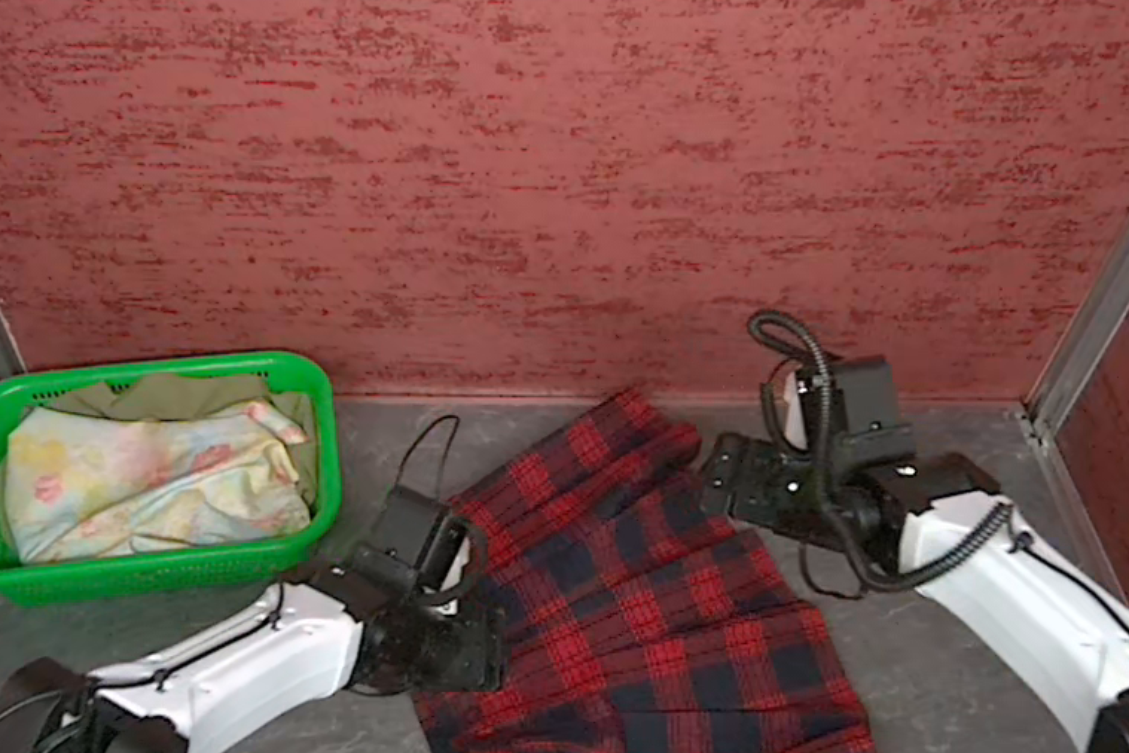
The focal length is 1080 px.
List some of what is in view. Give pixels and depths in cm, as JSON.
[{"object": "pastel floral skirt", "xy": [198, 472], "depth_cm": 106.8}, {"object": "olive green garment", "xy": [150, 398], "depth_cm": 113.2}]
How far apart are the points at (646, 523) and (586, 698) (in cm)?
21.2
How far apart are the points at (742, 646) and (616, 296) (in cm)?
40.0
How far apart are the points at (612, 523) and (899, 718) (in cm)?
32.1
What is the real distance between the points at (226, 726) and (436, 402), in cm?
74.6
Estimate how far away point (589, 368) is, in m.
1.244
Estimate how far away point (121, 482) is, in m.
1.086
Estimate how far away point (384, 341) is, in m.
1.214
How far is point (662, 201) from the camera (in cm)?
106.3
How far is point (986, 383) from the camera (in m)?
1.270
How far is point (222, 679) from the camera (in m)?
0.558
